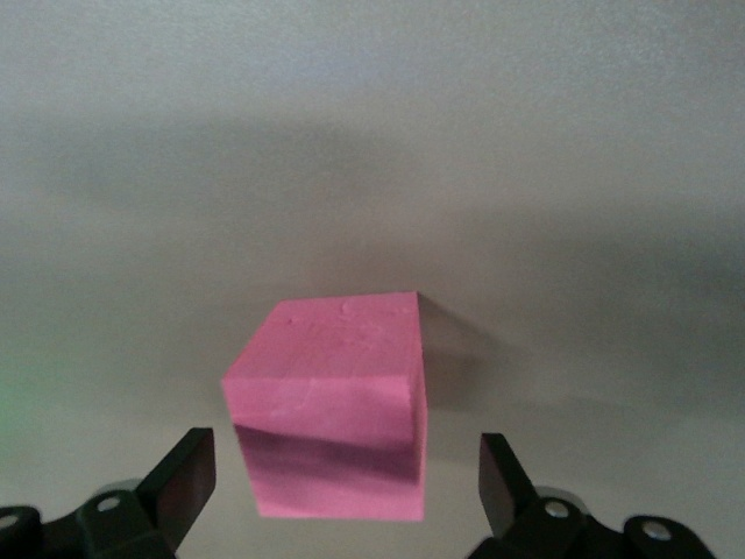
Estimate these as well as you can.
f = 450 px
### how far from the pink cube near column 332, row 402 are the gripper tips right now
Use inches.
1.7

